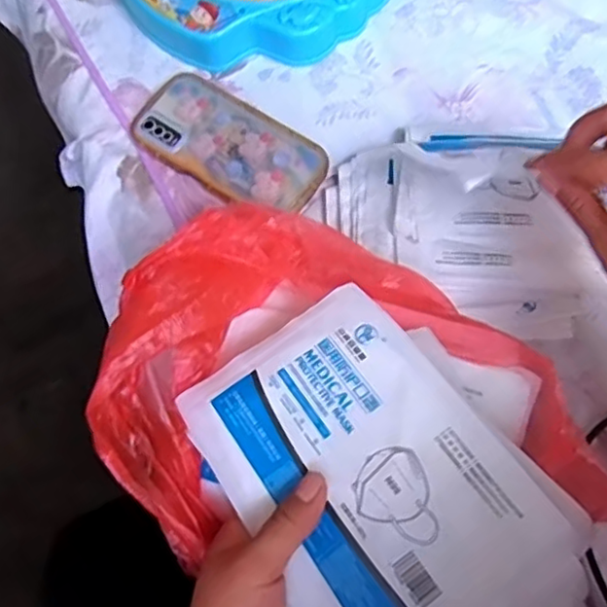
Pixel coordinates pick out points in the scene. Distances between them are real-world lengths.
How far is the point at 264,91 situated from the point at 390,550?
41.0 centimetres

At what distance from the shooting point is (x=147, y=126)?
557mm

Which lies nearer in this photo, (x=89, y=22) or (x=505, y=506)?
(x=505, y=506)

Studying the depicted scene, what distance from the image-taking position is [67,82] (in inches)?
23.30

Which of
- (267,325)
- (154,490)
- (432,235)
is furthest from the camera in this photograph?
(432,235)

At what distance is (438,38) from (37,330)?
0.798 m

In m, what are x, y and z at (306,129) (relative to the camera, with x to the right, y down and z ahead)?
(0.003, -0.150, 0.558)

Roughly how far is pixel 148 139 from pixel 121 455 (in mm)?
307

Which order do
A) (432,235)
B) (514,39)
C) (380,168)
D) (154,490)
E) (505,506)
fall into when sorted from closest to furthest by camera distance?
(505,506)
(154,490)
(432,235)
(380,168)
(514,39)

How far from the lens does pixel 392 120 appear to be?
56.7cm

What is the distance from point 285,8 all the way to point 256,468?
39.5 centimetres

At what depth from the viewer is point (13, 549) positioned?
92.4 centimetres

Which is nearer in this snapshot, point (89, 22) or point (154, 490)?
point (154, 490)

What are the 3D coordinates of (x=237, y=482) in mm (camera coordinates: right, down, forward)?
(-36, 97, 349)

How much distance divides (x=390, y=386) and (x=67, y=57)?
17.93 inches

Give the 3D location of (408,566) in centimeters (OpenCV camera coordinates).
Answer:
(5.1, 12.9, 31.6)

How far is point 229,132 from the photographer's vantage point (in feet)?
1.802

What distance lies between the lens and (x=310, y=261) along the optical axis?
1.352ft

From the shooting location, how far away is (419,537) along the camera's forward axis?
32.0 centimetres

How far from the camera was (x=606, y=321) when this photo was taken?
0.499 m

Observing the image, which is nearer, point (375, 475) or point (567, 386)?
point (375, 475)

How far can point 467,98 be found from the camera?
56.6 cm

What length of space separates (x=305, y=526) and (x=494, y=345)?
0.175 metres
